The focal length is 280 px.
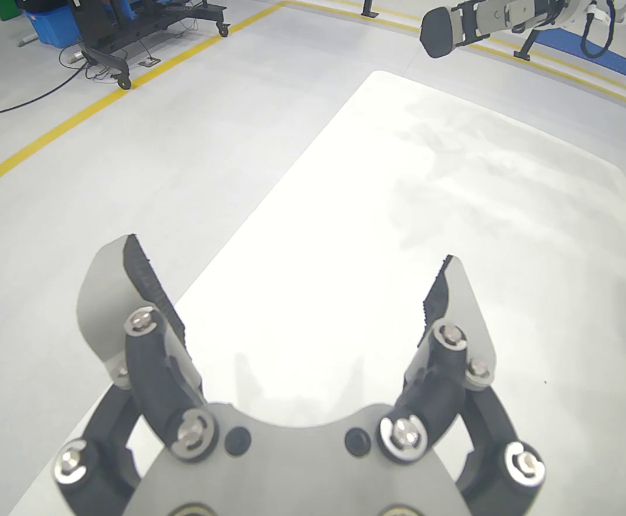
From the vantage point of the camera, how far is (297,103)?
159.6cm

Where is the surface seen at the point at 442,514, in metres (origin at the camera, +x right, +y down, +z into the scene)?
(0.023, 0.046, 0.050)

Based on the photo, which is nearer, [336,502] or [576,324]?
[336,502]

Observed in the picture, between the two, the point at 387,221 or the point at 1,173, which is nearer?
the point at 387,221

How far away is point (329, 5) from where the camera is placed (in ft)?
8.451

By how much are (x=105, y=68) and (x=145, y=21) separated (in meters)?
0.438

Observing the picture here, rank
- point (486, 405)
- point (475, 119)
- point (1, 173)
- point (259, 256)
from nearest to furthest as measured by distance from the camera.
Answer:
1. point (486, 405)
2. point (259, 256)
3. point (475, 119)
4. point (1, 173)

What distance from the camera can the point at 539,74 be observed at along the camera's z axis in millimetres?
2183

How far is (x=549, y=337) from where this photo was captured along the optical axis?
344mm

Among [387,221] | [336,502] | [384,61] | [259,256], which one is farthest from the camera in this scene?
[384,61]

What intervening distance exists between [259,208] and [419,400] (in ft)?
1.154

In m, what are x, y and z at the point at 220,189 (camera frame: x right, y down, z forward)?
(-0.408, -0.300, 1.204)

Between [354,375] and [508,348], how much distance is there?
0.190 meters

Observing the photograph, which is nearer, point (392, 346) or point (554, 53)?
point (392, 346)

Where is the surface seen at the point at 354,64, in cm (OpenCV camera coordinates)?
(30.3, -138.5, 192.6)

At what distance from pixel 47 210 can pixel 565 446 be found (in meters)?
1.638

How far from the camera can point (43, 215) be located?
1066 millimetres

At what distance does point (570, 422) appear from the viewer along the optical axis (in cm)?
29.4

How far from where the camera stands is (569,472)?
268mm

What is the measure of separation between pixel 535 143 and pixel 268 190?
36.70 inches

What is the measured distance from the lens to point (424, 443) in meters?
0.059

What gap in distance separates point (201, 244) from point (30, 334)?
61.6 cm

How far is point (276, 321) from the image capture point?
0.311m
